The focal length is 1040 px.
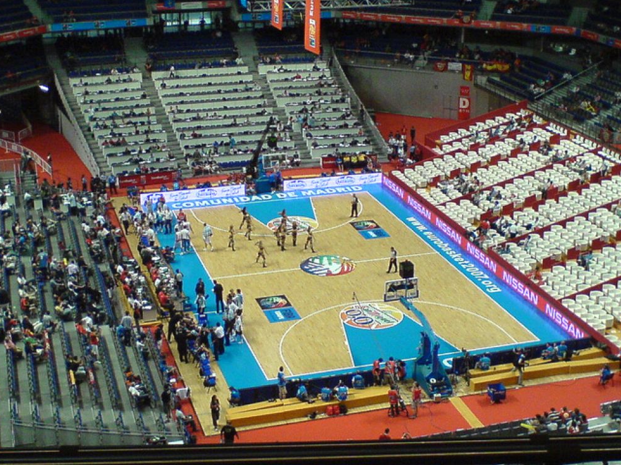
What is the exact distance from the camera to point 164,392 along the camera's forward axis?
2640cm

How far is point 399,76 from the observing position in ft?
185

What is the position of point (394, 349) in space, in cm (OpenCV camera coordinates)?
(244, 341, 3050)

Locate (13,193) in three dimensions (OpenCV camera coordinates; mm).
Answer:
(-11368, -1487, 39798)

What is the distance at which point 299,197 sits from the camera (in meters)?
44.7

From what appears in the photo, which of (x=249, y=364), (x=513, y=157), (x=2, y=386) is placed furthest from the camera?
(x=513, y=157)

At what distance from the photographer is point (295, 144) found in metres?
50.0

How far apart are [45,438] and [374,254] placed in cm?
1743

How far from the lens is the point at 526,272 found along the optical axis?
3451cm

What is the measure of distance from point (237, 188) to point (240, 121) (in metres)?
6.66

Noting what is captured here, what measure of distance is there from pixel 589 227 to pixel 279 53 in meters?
25.1

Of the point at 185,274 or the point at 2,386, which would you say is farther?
the point at 185,274

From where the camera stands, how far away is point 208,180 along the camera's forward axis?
153 feet

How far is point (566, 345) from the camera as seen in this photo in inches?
1156

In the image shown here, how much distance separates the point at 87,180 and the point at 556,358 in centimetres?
2434

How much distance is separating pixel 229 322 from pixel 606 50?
2942 centimetres

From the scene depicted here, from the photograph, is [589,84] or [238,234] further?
[589,84]

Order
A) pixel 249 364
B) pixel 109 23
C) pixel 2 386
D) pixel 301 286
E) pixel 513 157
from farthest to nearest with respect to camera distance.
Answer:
pixel 109 23 → pixel 513 157 → pixel 301 286 → pixel 249 364 → pixel 2 386

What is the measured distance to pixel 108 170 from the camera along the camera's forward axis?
46532 millimetres

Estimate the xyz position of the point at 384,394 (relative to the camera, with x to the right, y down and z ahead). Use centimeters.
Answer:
(195, 430, 2778)

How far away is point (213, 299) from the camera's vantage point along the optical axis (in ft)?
112

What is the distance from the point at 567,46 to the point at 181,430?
36.0m

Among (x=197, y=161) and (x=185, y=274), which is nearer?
(x=185, y=274)
